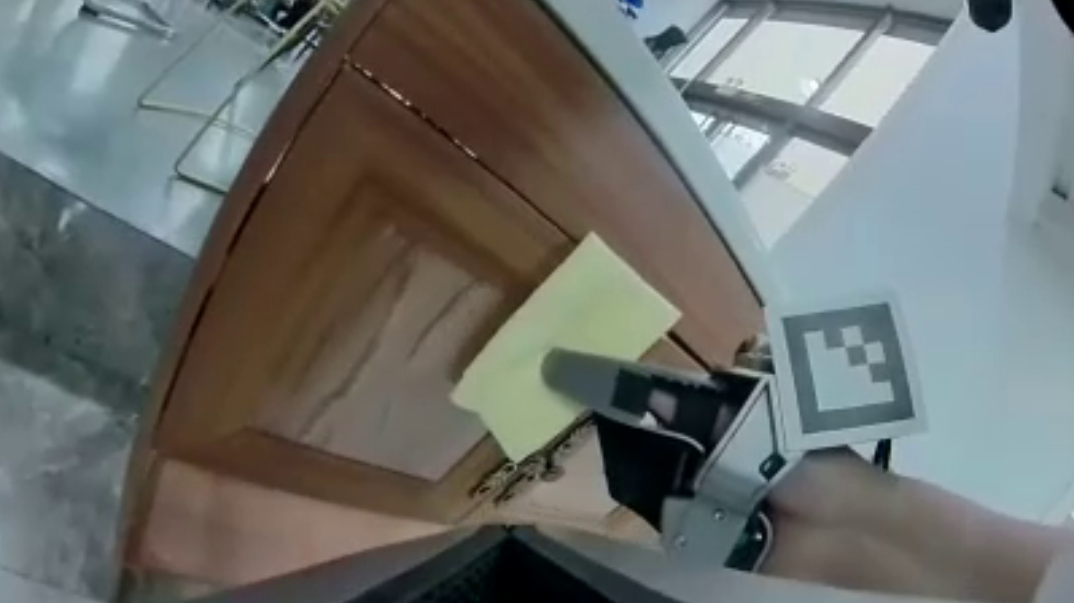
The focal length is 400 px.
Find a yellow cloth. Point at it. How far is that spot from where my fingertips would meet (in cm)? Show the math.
Where the fingertips would meet: pixel (526, 516), depth ≈ 11.0 cm
Yellow cloth: pixel (593, 305), depth ≈ 23.8 cm
Forward = object depth - fingertip depth = 23.8 - 11.0 = 12.8 cm
Right of the fingertips ≈ 4.9 cm
Down from the fingertips ≈ -6.8 cm
Total distance = sqrt(forward^2 + right^2 + down^2) = sqrt(12.8^2 + 4.9^2 + (-6.8)^2) = 15.3 cm
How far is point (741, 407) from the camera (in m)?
0.163
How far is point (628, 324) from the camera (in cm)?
23.6
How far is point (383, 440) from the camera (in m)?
0.289
